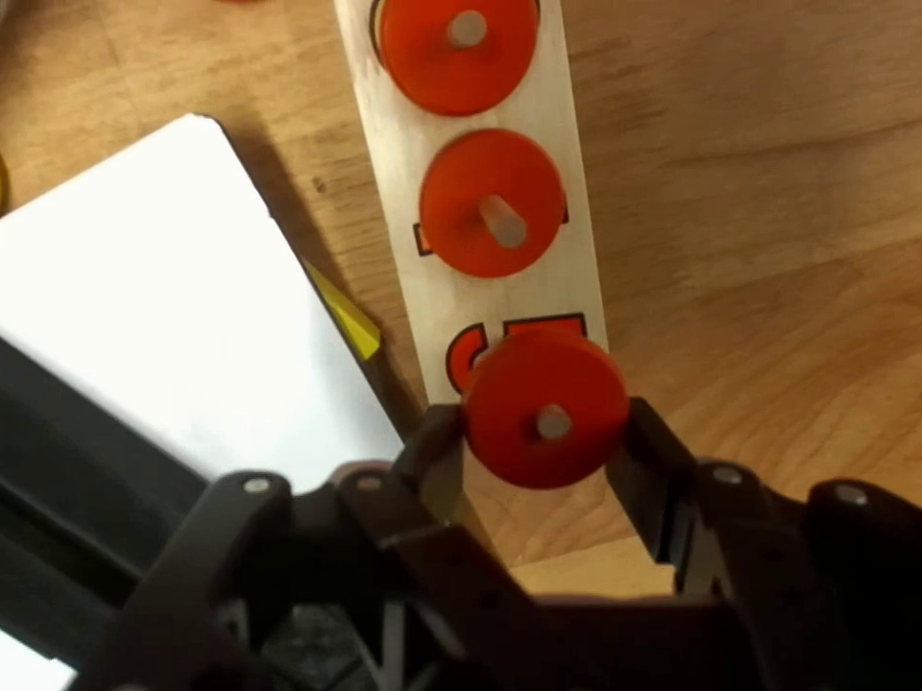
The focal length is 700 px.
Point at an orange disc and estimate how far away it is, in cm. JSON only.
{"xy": [545, 372], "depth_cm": 14.9}
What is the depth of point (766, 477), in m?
0.23
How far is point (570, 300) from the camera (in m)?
0.20
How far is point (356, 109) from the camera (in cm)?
18.8
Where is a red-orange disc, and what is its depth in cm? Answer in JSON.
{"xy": [491, 164], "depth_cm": 17.3}
